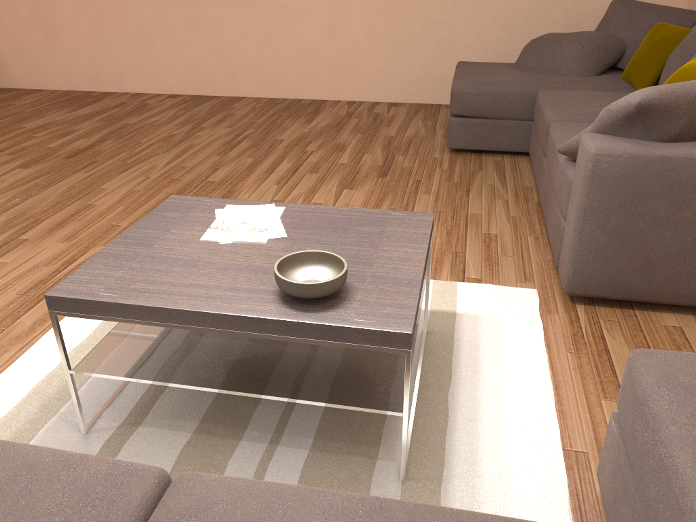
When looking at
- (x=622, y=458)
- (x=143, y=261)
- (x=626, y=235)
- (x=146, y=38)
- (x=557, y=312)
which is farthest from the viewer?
(x=146, y=38)

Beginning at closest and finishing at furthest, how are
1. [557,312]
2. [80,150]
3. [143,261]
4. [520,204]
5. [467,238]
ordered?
[143,261] < [557,312] < [467,238] < [520,204] < [80,150]

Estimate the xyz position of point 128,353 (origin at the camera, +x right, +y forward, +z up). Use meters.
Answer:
(-0.74, 2.04, -0.31)

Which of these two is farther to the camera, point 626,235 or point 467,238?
point 467,238

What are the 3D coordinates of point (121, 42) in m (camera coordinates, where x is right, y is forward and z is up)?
(-2.61, 6.95, 2.52)

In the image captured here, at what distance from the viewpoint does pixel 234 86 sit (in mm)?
6920

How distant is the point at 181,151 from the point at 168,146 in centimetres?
20

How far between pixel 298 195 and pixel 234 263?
2.17 metres

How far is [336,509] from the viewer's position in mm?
1108

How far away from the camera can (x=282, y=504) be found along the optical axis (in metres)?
1.12

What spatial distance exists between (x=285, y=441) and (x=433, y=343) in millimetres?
802

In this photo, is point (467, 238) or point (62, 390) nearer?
point (62, 390)

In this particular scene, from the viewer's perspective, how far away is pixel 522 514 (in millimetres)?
1760

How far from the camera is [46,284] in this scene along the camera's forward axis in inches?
119

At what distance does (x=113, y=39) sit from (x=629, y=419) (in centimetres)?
706

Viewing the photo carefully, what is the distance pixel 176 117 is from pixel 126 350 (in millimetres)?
4494

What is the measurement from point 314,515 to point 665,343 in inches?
79.1

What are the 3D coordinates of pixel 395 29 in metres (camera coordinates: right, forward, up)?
(0.49, 6.30, 2.42)

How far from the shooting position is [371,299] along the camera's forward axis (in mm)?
1777

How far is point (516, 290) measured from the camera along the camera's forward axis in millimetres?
2926

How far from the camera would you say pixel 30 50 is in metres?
7.21

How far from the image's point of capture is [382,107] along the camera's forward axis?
254 inches
